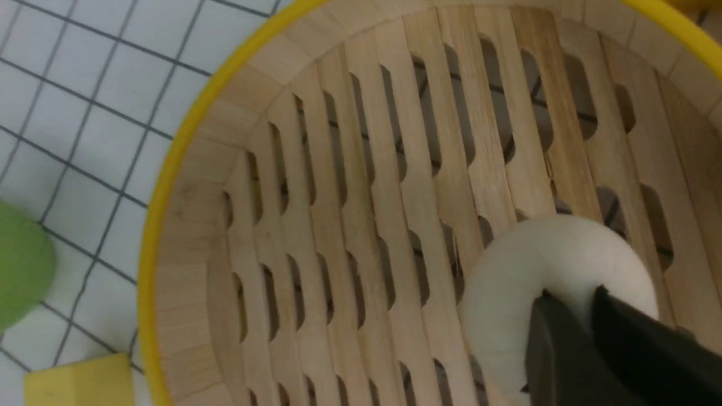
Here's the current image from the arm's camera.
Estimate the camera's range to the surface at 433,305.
In camera coordinates, the surface at 433,305 has a depth of 20.1 centimeters.
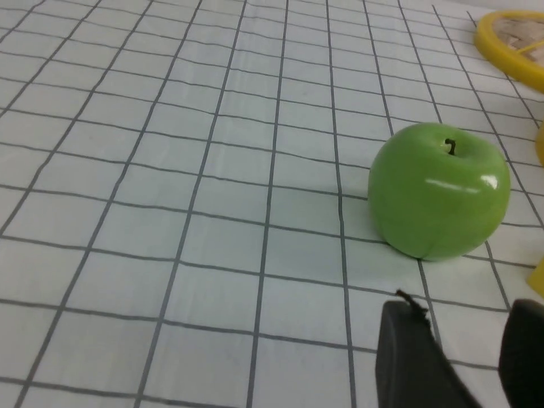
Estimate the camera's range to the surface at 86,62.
In camera coordinates, the surface at 86,62 has a depth of 41.4 centimeters.
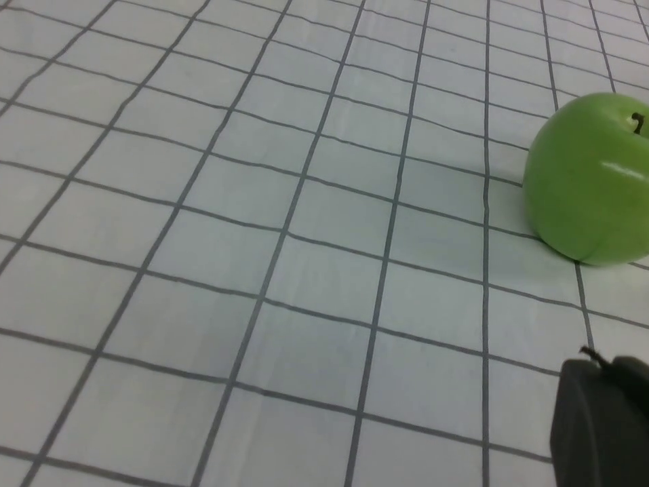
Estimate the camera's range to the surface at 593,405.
In camera coordinates, the surface at 593,405 has a depth of 9.4 centimeters.
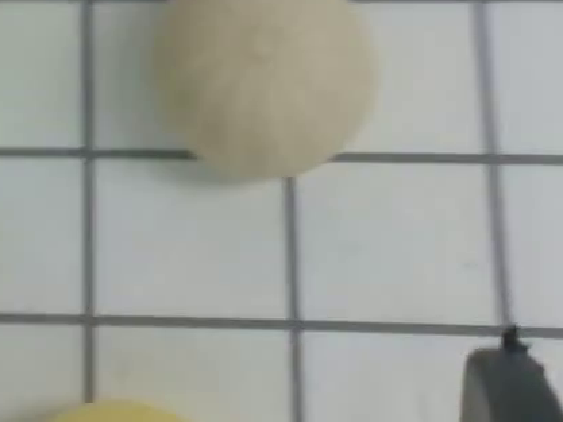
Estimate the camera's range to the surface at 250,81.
In camera coordinates, the surface at 250,81 has a depth of 26.0 centimeters.
